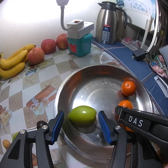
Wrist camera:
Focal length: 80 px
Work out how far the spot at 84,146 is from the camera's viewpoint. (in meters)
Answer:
0.105 meters
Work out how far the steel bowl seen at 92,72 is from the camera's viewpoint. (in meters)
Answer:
0.216 meters
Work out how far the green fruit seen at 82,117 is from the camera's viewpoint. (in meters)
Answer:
0.127 meters
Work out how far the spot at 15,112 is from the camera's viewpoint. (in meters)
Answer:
0.150 meters
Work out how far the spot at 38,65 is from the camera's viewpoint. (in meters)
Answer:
0.267 meters
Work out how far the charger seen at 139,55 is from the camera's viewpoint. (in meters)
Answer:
0.289 meters
